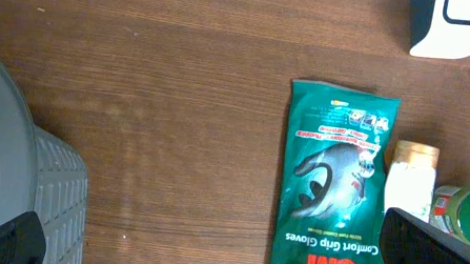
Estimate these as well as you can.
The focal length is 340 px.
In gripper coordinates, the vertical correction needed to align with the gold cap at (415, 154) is 0.160 m down.
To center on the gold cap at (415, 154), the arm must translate right.
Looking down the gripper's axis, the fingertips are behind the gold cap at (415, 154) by 0.279 m.
